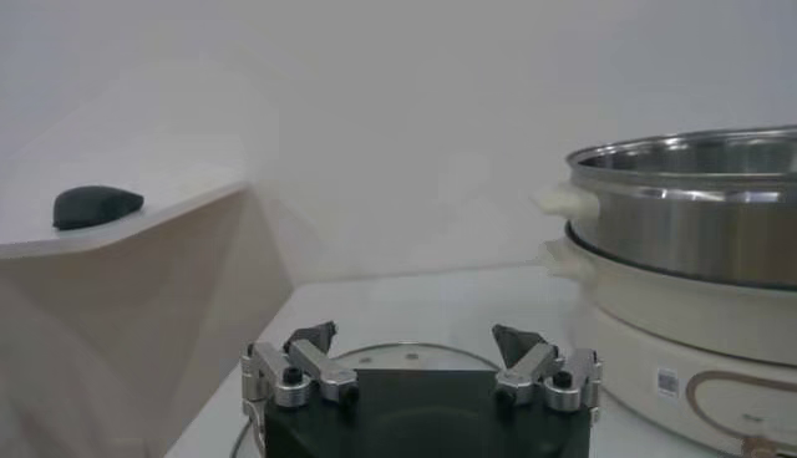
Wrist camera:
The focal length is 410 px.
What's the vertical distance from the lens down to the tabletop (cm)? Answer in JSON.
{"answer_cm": 29.6}

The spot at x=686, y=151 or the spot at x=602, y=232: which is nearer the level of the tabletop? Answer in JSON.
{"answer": "spot at x=602, y=232"}

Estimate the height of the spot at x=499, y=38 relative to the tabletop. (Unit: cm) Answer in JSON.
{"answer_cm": 36.9}

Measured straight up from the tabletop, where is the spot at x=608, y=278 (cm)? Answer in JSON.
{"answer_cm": 13.4}

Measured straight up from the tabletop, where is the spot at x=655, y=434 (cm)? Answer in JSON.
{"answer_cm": 0.0}

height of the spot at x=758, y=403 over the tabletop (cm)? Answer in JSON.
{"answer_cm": 6.8}

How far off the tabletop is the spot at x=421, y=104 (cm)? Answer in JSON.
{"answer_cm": 28.9}

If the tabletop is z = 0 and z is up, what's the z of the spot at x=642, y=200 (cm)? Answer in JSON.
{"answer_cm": 20.5}

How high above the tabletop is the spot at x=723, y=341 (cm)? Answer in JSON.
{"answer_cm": 11.0}

